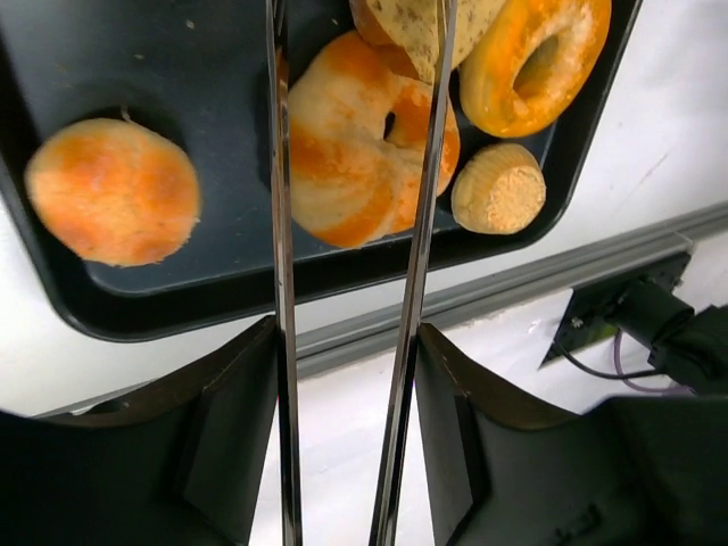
The remaining forward travel before the fingers are even with the small cake located at 498,188 is 13.9 cm.
To line the gripper up with the small cake located at 498,188, it needs to move 8.9 cm right.
The black tray located at 183,300 lies ahead of the gripper tips, along the gripper axis, by 6.9 cm.
The axial distance from the jaws to the round bun located at 114,192 is 5.6 cm.
For alignment with the round bun located at 114,192, the direction of travel is left.
The Euclidean distance from the gripper fingertips to the seeded slice located at 472,18 is 15.8 cm.
